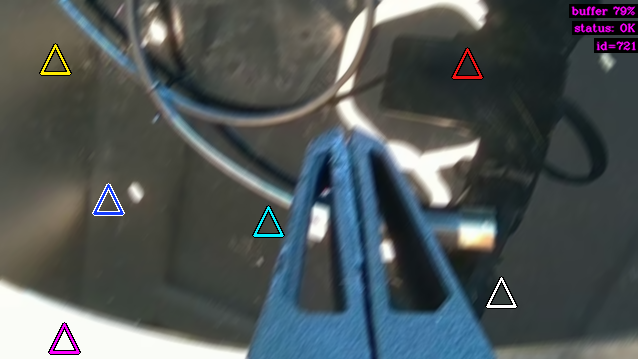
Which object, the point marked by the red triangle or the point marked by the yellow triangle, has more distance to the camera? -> the point marked by the yellow triangle
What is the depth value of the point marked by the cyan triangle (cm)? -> approx. 23.4 centimetres
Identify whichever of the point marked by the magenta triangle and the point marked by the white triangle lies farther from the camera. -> the point marked by the magenta triangle
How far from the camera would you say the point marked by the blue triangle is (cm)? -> approx. 25.6 centimetres
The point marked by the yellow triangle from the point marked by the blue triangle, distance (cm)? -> approx. 6.8 centimetres
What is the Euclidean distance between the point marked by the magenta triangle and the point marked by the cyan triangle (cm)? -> approx. 112.1 centimetres
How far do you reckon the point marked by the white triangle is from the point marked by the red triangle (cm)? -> approx. 9.0 centimetres
